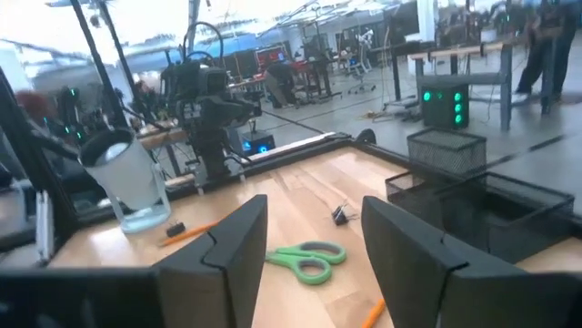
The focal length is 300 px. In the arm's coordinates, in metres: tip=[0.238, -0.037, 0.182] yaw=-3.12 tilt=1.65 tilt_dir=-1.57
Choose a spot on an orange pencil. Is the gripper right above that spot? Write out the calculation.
Orange pencil: pixel (376, 311)
Spot straight below the gripper: below the image
Gap right in the image ≈ 0.032 m
Gap up in the image ≈ 0.141 m
Image right, in the arm's axes = (cos(yaw), sin(yaw)) = (cos(-3.12), sin(-3.12)) = (-1.000, -0.022)
Image up, in the arm's axes = (-sin(yaw), cos(yaw)) = (0.022, -1.000)
Move = gap right * image right + gap up * image up = 0.032 * (-1.000, -0.022) + 0.141 * (0.022, -1.000) = (-0.029, -0.142) m
Target = tip + move = (0.238, -0.037) + (-0.029, -0.142) = (0.209, -0.179) m
Length of the move = sqrt((-0.029)^2 + (-0.142)^2) = 0.145 m
Lined up (within 0.02 m)? 0.145 >= 0.02, so no
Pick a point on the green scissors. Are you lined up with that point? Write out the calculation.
Green scissors: pixel (300, 256)
Spot straight below the gripper: below the image
Gap right in the image ≈ -0.040 m
Gap up in the image ≈ 0.248 m
Image right, in the arm's axes = (cos(yaw), sin(yaw)) = (cos(-3.12), sin(-3.12)) = (-1.000, -0.022)
Image up, in the arm's axes = (-sin(yaw), cos(yaw)) = (0.022, -1.000)
Move = gap right * image right + gap up * image up = -0.040 * (-1.000, -0.022) + 0.248 * (0.022, -1.000) = (0.045, -0.247) m
Target = tip + move = (0.238, -0.037) + (0.045, -0.247) = (0.283, -0.284) m
Length of the move = sqrt(0.045^2 + (-0.247)^2) = 0.251 m
Lined up (within 0.02 m)? 0.251 >= 0.02, so no
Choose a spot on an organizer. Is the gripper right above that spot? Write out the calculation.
Organizer: pixel (451, 150)
Spot straight below the gripper: below the image
Gap right in the image ≈ 0.196 m
Gap up in the image ≈ 0.299 m
Image right, in the arm's axes = (cos(yaw), sin(yaw)) = (cos(-3.12), sin(-3.12)) = (-1.000, -0.022)
Image up, in the arm's axes = (-sin(yaw), cos(yaw)) = (0.022, -1.000)
Move = gap right * image right + gap up * image up = 0.196 * (-1.000, -0.022) + 0.299 * (0.022, -1.000) = (-0.189, -0.303) m
Target = tip + move = (0.238, -0.037) + (-0.189, -0.303) = (0.049, -0.340) m
Length of the move = sqrt((-0.189)^2 + (-0.303)^2) = 0.357 m
Lined up (within 0.02 m)? 0.357 >= 0.02, so no
